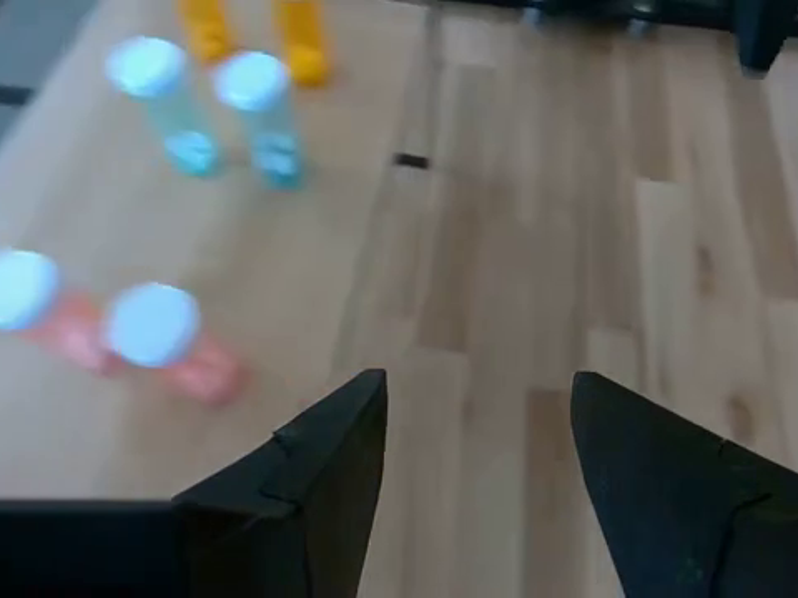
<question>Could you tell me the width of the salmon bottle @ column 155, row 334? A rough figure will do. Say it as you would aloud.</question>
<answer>two centimetres</answer>
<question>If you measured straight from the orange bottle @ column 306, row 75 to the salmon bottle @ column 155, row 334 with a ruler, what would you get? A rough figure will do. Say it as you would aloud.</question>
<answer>eighteen centimetres</answer>
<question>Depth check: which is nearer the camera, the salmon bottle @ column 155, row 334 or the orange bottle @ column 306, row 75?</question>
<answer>the salmon bottle</answer>
